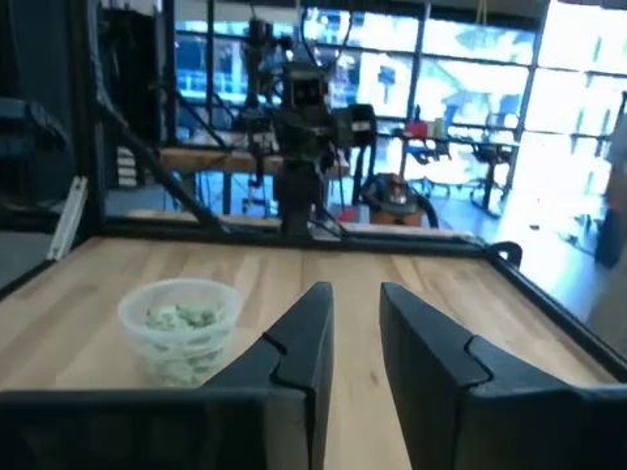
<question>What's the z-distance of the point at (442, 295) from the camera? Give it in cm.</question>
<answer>Roughly 64 centimeters.</answer>
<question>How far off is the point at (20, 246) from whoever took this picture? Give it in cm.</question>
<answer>71 centimeters.</answer>
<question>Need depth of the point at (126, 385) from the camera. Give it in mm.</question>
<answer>That's 400 millimeters.</answer>
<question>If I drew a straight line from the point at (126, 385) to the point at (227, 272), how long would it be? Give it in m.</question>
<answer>I get 0.28 meters.</answer>
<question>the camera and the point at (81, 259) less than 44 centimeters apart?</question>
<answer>No.</answer>
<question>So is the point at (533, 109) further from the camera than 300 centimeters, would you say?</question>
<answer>Yes.</answer>
